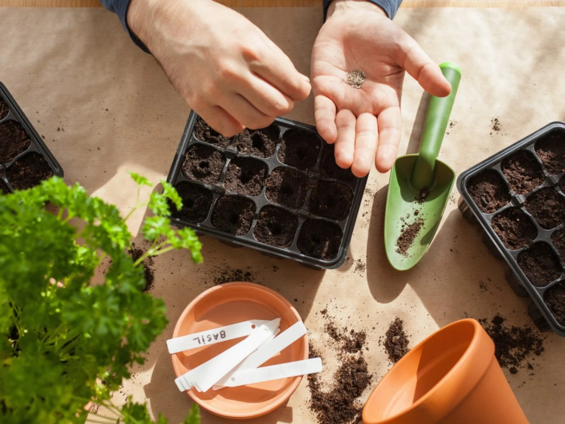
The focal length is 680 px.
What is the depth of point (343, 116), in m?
0.665
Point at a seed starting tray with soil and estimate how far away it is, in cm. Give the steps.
Pixel: (267, 192)
Edges: (174, 159), (354, 220)
Apparent span = sqrt((354 - 174)^2 + (220 - 159)^2) = 190 px
Real span: about 19.1 cm
Distance from the camera = focal length * real span / apparent span = 680 * 19.1 / 190 = 68.4 cm
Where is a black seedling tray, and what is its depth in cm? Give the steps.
Pixel: (263, 198)
Edges: (175, 159), (351, 229)
Apparent span = sqrt((351 - 175)^2 + (229 - 159)^2) = 189 px
Real span: about 18.8 cm
Distance from the camera = focal length * real span / apparent span = 680 * 18.8 / 189 = 67.6 cm
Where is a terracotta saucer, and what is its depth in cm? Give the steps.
Pixel: (234, 312)
Edges: (227, 283), (250, 418)
Apparent span = sqrt((250 - 227)^2 + (418 - 283)^2) = 137 px
Real span: about 13.6 cm
Distance from the camera = focal length * real span / apparent span = 680 * 13.6 / 137 = 67.5 cm
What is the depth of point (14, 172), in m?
0.687
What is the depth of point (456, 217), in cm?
73.9
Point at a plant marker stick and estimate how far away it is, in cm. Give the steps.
Pixel: (274, 372)
Edges: (226, 381), (321, 363)
Apparent span = sqrt((321 - 226)^2 + (381 - 363)^2) = 97 px
Real span: about 9.4 cm
Distance from the camera = focal length * real span / apparent span = 680 * 9.4 / 97 = 65.9 cm
